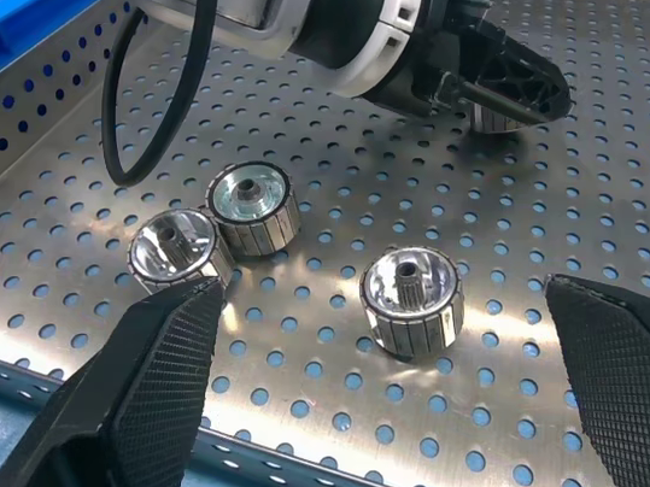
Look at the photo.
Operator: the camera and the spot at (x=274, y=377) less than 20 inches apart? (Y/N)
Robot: Y
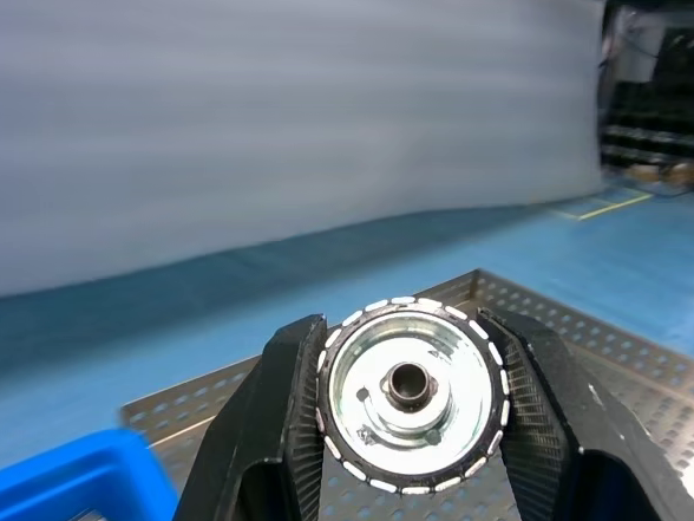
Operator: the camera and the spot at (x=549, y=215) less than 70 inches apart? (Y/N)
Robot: Y
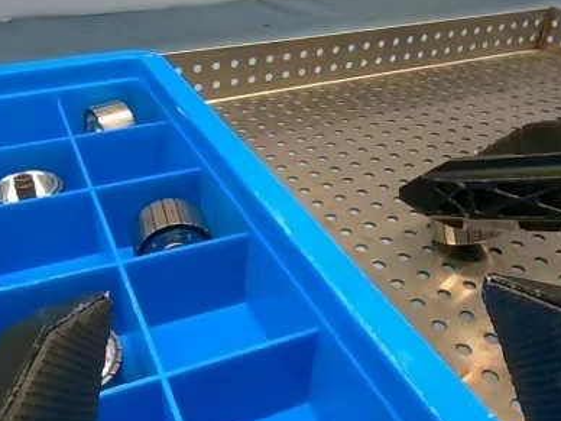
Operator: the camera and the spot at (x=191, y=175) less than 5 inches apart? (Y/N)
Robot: N
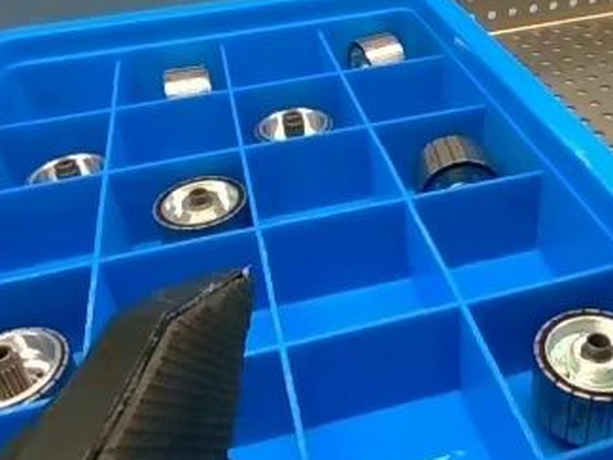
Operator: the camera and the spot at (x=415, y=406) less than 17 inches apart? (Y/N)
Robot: Y
